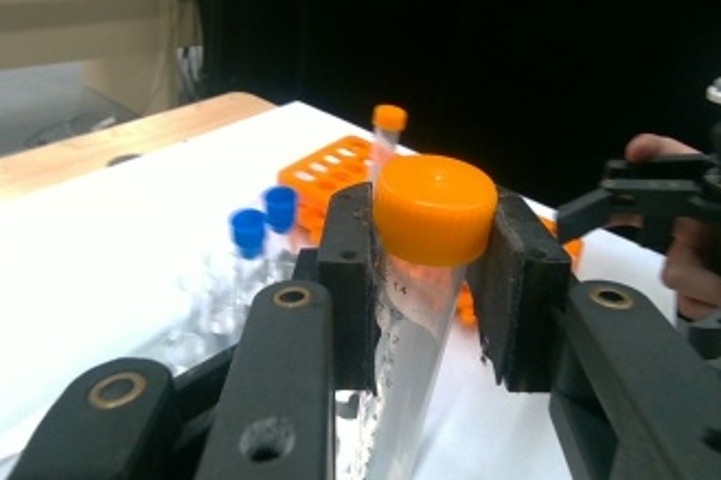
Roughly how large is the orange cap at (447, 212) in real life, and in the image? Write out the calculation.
Actual span: about 2.3 cm
Endpoints: (373, 200), (494, 221)
Apparent span = sqrt((494 - 373)^2 + (221 - 200)^2) = 123 px
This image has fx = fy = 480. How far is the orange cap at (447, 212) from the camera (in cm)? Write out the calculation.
Distance from the camera = focal length * actual span / apparent span = 480 * 2.3 / 123 = 9.0 cm
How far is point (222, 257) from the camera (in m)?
0.37
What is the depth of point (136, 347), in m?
0.29
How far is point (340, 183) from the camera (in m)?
0.40
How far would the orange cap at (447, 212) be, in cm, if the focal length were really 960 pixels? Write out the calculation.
Distance from the camera = focal length * actual span / apparent span = 960 * 2.3 / 123 = 18.0 cm
